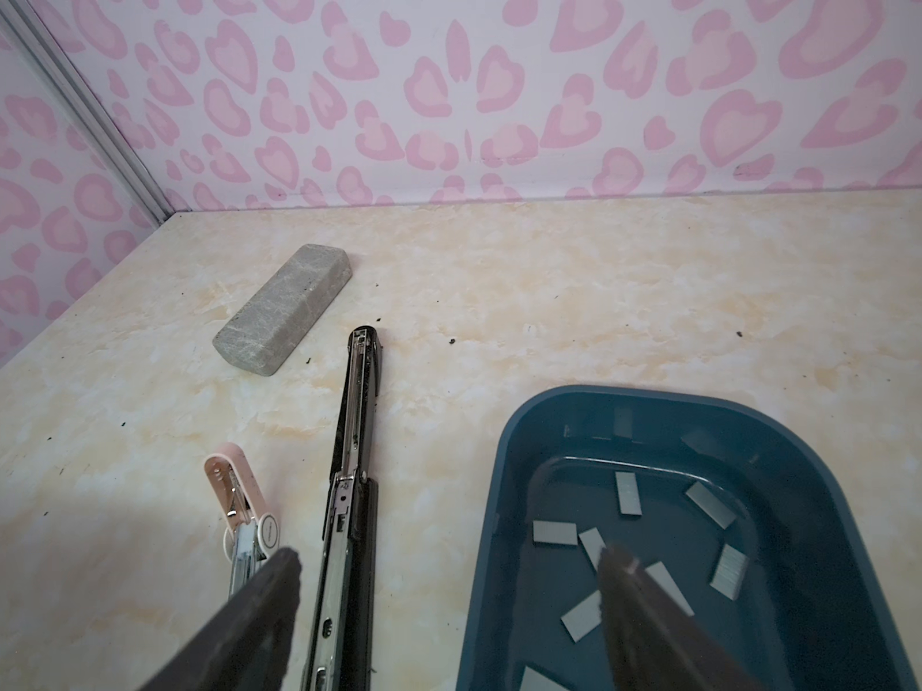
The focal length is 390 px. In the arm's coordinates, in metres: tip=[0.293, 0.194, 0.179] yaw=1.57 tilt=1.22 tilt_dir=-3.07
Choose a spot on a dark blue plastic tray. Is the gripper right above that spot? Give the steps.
Dark blue plastic tray: pixel (807, 629)
Spot straight below the gripper: (494, 648)
Offset right in the picture: about 0.151 m
Offset up in the picture: about 0.004 m
Picture right, in the arm's axes = (cos(yaw), sin(yaw)) = (cos(1.57), sin(1.57)) = (0.001, 1.000)
Picture up, in the arm's axes = (-sin(yaw), cos(yaw)) = (-1.000, 0.001)
Move = offset right * picture right + offset up * picture up = 0.151 * (0.001, 1.000) + 0.004 * (-1.000, 0.001) = (-0.004, 0.151) m
Target = tip + move = (0.293, 0.194) + (-0.004, 0.151) = (0.289, 0.345) m
Length of the move = sqrt((-0.004)^2 + 0.151^2) = 0.151 m
Lined up (within 0.02 m)? 0.151 >= 0.02, so no
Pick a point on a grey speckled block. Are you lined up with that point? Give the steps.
Grey speckled block: pixel (269, 325)
Spot straight below the gripper: (494, 648)
Offset right in the picture: about -0.200 m
Offset up in the picture: about 0.254 m
Picture right, in the arm's axes = (cos(yaw), sin(yaw)) = (cos(1.57), sin(1.57)) = (0.001, 1.000)
Picture up, in the arm's axes = (-sin(yaw), cos(yaw)) = (-1.000, 0.001)
Move = offset right * picture right + offset up * picture up = -0.200 * (0.001, 1.000) + 0.254 * (-1.000, 0.001) = (-0.254, -0.200) m
Target = tip + move = (0.293, 0.194) + (-0.254, -0.200) = (0.039, -0.006) m
Length of the move = sqrt((-0.254)^2 + (-0.200)^2) = 0.323 m
Lined up (within 0.02 m)? 0.323 >= 0.02, so no
